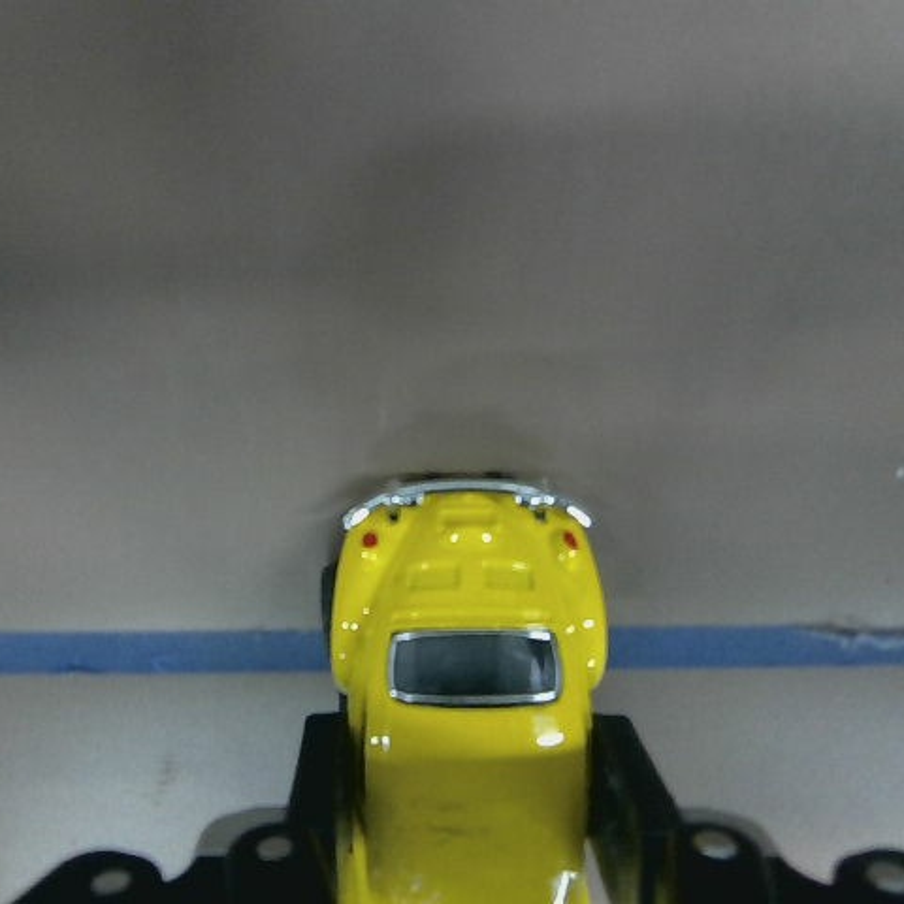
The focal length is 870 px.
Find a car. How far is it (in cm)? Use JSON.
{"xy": [464, 607], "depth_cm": 13.4}
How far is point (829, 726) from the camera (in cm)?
18.8
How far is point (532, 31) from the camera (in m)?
0.13
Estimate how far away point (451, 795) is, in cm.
12.9
